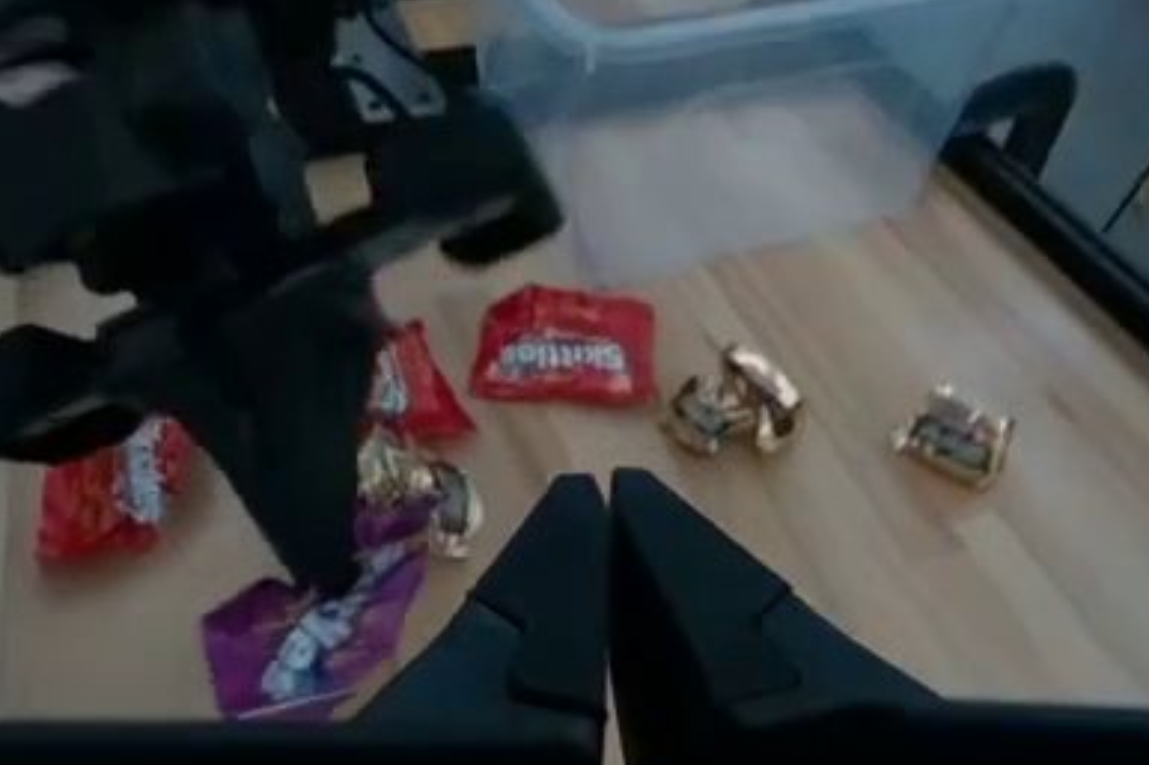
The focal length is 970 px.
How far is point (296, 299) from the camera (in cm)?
25.0
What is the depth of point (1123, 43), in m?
2.48
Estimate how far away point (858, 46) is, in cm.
42.6
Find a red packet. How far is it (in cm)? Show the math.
Position in the image: (567, 352)
Opposite edges: (479, 341), (651, 349)
Span in pixels = sqrt((651 - 479)^2 + (349 - 341)^2) = 172 px
Physical span: about 8.1 cm
Depth = focal length * physical span / span in pixels = 970 * 8.1 / 172 = 45.7 cm
